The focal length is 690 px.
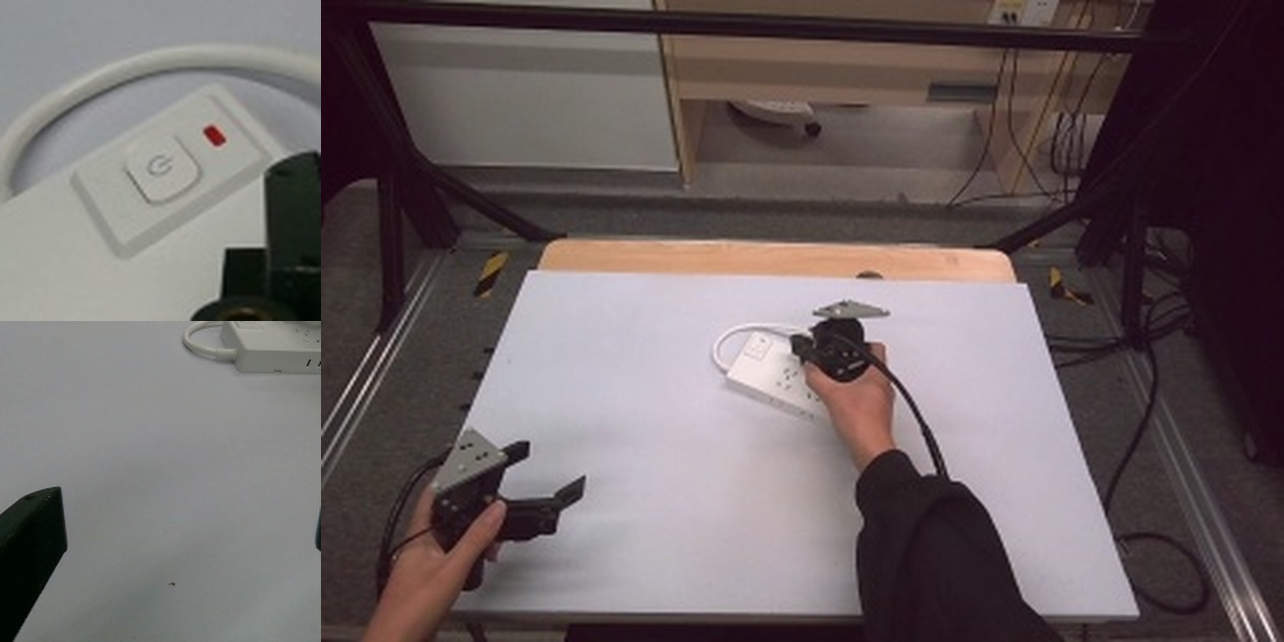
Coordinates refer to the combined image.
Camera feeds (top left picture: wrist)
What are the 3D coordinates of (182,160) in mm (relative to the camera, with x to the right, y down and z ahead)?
(5, 0, 151)

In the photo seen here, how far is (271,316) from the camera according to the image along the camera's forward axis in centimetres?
7.2

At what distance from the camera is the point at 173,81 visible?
0.684 ft

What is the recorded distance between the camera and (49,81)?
22.6 centimetres

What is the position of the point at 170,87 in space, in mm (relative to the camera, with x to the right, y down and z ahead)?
(3, -22, 207)

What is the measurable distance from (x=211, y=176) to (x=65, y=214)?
33 millimetres

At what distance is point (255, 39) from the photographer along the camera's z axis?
211mm

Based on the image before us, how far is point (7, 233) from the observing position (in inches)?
6.17

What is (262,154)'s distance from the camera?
0.148 metres

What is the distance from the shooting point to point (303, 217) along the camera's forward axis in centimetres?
8.8

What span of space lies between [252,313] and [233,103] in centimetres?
9.3

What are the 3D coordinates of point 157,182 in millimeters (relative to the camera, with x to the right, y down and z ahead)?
(0, 5, 150)

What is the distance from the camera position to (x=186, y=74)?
0.209m

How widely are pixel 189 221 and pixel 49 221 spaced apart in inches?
1.26

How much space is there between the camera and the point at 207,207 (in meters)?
0.144

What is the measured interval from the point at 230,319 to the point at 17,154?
0.459 ft

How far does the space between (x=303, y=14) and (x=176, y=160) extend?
86mm
